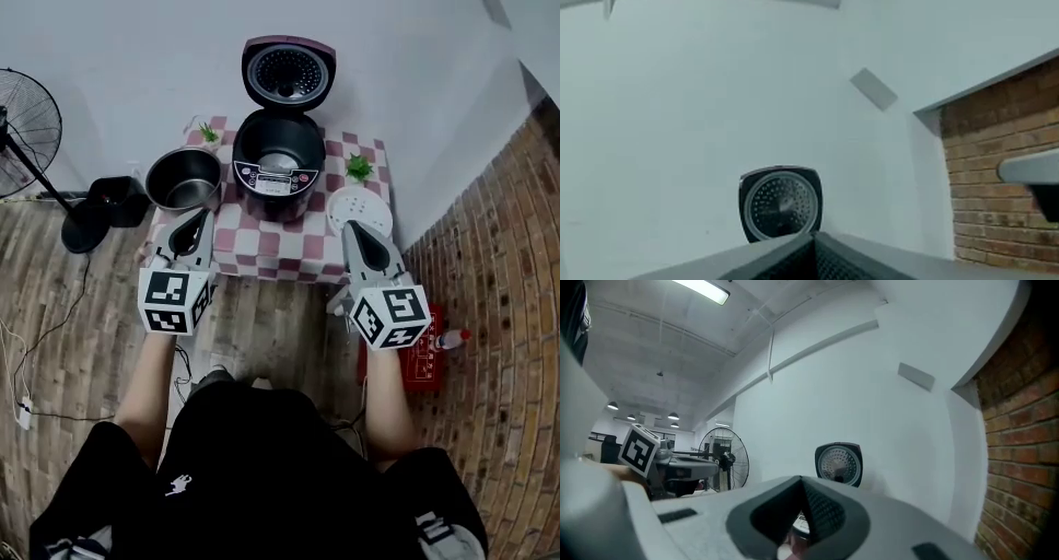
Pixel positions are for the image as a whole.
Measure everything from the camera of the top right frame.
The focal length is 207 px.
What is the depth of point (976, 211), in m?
0.721
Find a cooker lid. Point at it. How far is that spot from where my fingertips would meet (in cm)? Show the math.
Where the fingertips would meet: at (826, 232), depth ≈ 11.0 cm
Cooker lid: at (781, 202), depth ≈ 62.1 cm
Forward = object depth - fingertip depth = 62.1 - 11.0 = 51.1 cm
Right of the fingertips ≈ -10.4 cm
Down from the fingertips ≈ 14.8 cm
Total distance = √(forward² + right² + down²) = √(51.1² + (-10.4)² + 14.8²) = 54.2 cm
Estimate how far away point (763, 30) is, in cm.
91.2
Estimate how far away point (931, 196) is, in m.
0.839
